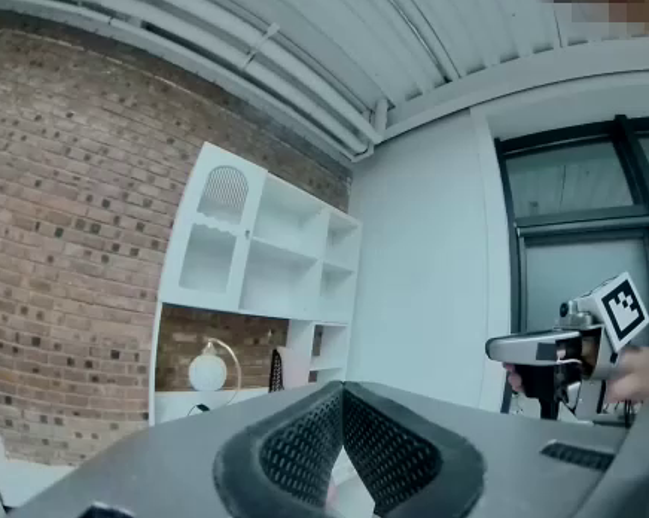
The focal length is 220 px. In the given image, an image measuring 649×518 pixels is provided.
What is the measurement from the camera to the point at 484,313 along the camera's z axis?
0.923 m

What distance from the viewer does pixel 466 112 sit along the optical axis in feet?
4.170

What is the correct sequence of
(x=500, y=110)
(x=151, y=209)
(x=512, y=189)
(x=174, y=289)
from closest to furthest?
(x=174, y=289) < (x=151, y=209) < (x=500, y=110) < (x=512, y=189)

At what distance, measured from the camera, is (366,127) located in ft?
4.580

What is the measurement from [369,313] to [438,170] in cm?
104.8

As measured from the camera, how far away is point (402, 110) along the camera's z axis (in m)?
1.545

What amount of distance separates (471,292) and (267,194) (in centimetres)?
120.3

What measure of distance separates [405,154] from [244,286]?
1463 mm

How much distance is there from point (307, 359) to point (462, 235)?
1067 millimetres

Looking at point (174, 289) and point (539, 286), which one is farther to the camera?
point (539, 286)

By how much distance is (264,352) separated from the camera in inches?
49.92

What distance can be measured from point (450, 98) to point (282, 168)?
4.173 feet

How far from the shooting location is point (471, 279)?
1016 millimetres

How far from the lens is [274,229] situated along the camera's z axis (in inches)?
52.20

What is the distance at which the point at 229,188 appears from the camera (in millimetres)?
917

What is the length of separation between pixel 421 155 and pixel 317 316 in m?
1.317

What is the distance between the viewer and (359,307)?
1460 mm

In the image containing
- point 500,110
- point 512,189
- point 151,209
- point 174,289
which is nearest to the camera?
point 174,289

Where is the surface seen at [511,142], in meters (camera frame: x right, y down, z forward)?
(1.362, -0.895, 1.260)

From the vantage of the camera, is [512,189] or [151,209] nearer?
[151,209]

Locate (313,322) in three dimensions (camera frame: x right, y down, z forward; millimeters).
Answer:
(-60, 331, 1147)

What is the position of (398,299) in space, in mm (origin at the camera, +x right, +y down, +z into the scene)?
(438, 243, 1280)

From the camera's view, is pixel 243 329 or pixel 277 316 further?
pixel 243 329
